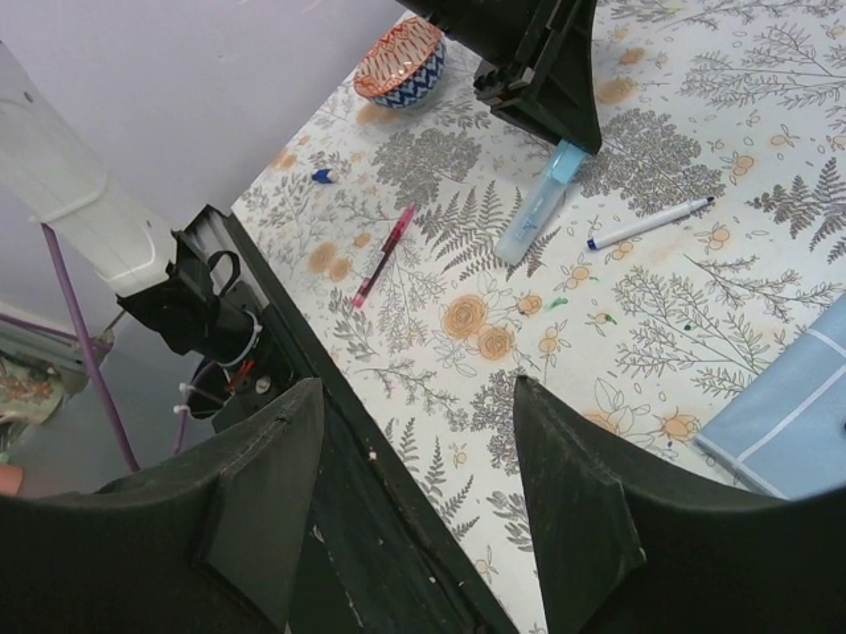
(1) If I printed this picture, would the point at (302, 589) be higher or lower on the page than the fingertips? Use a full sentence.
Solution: The point at (302, 589) is lower in the picture.
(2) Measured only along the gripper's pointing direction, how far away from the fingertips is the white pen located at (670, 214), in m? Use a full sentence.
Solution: The forward offset of the white pen located at (670, 214) from the gripper's fingertips along the gripper's axis is 0.210 meters.
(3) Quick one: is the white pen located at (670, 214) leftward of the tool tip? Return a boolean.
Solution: False
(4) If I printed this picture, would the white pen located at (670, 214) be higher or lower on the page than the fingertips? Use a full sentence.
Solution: The white pen located at (670, 214) is higher in the picture.
